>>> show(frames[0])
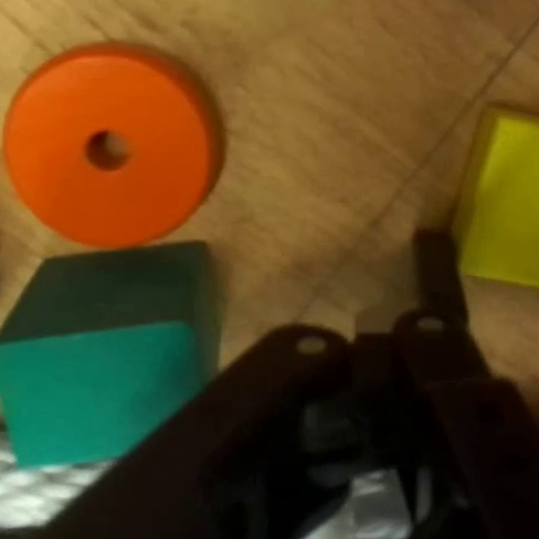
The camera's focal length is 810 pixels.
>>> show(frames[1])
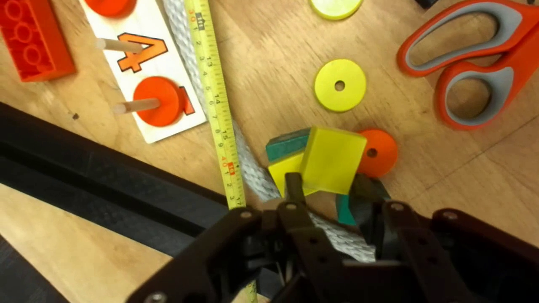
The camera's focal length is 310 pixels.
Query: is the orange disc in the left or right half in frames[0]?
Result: Left
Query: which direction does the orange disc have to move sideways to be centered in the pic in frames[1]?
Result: Right
